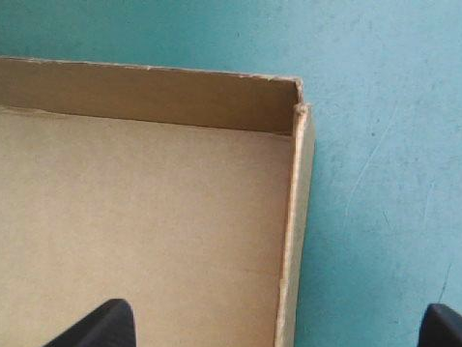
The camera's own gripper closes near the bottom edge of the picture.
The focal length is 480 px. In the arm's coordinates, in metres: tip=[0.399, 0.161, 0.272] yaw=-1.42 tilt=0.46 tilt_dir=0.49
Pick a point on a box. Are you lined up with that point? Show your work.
Box: pixel (149, 186)
Spot straight below the gripper: (319, 281)
Gap right in the image ≈ -0.114 m
Gap up in the image ≈ 0.061 m
Image right, in the arm's axes = (cos(yaw), sin(yaw)) = (cos(-1.42), sin(-1.42)) = (0.150, -0.989)
Image up, in the arm's axes = (-sin(yaw), cos(yaw)) = (0.989, 0.150)
Move = gap right × image right + gap up × image up = -0.114 × (0.150, -0.989) + 0.061 × (0.989, 0.150) = (0.043, 0.122) m
Target = tip + move = (0.399, 0.161) + (0.043, 0.122) = (0.442, 0.283) m
Distance to move = √(0.043² + 0.122²) = 0.129 m
Lined up (within 0.02 m)? 0.129 ≥ 0.02, so no
